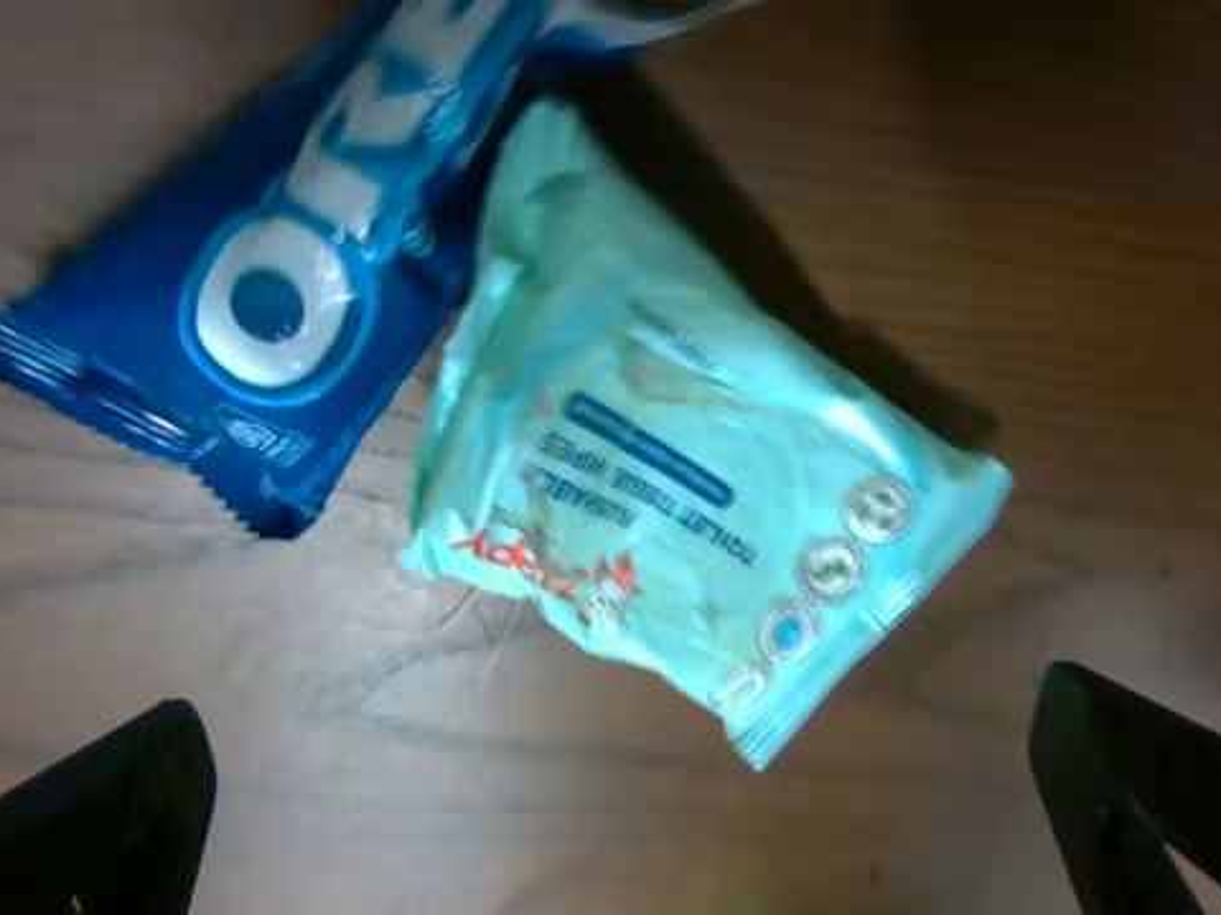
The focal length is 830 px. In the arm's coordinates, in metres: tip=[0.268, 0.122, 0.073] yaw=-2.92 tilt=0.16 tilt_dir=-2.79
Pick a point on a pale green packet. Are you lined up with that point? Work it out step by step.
Pale green packet: pixel (675, 484)
Where the gripper would land: (551, 545)
Offset right in the picture ~ 0.024 m
Offset up in the picture ~ 0.005 m
Picture right, in the arm's axes = (cos(yaw), sin(yaw)) = (cos(-2.92), sin(-2.92)) = (-0.976, -0.220)
Picture up, in the arm's axes = (-sin(yaw), cos(yaw)) = (0.220, -0.976)
Move = offset right * picture right + offset up * picture up = 0.024 * (-0.976, -0.220) + 0.005 * (0.220, -0.976) = (-0.022, -0.010) m
Goal = tip + move = (0.268, 0.122) + (-0.022, -0.010) = (0.246, 0.112) m
Length of the move = sqrt((-0.022)**2 + (-0.010)**2) = 0.024 m
Lined up (within 0.02 m)? 0.024 >= 0.02, so no
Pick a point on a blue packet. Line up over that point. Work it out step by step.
Blue packet: pixel (225, 334)
Where the gripper would land: (551, 545)
Offset right in the picture ~ -0.047 m
Offset up in the picture ~ 0.039 m
Picture right, in the arm's axes = (cos(yaw), sin(yaw)) = (cos(-2.92), sin(-2.92)) = (-0.976, -0.220)
Picture up, in the arm's axes = (-sin(yaw), cos(yaw)) = (0.220, -0.976)
Move = offset right * picture right + offset up * picture up = -0.047 * (-0.976, -0.220) + 0.039 * (0.220, -0.976) = (0.054, -0.028) m
Goal = tip + move = (0.268, 0.122) + (0.054, -0.028) = (0.322, 0.094) m
Length of the move = sqrt(0.054**2 + (-0.028)**2) = 0.061 m
Lined up already (within 0.02 m)? 0.061 >= 0.02, so no
